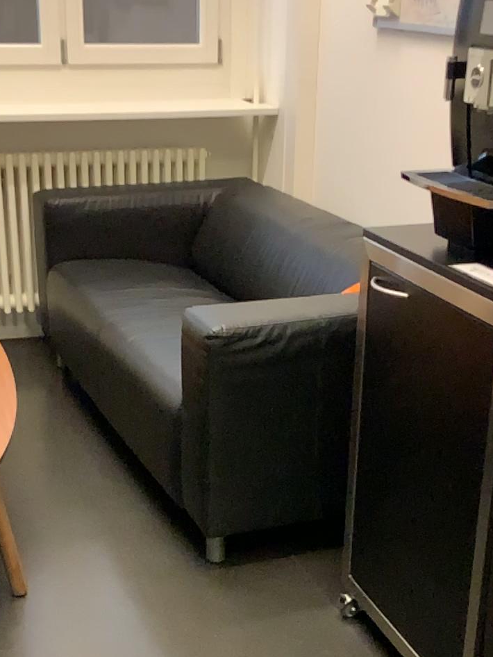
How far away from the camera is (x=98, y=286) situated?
12.4 feet

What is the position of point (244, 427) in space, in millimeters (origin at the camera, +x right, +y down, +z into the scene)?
(-4, 232, 2572)

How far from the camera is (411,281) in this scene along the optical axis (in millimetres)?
2080

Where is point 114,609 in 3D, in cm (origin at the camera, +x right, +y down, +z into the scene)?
(-31, 65, 251)

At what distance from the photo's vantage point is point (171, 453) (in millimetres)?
2766

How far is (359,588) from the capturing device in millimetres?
2432

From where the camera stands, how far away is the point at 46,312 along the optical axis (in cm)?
395

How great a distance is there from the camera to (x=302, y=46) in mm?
4014

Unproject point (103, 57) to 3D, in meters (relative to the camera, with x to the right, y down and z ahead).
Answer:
(-0.57, -1.07, 4.48)

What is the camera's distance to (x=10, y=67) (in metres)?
4.29

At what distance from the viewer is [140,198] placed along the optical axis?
405 cm

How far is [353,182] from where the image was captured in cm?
369
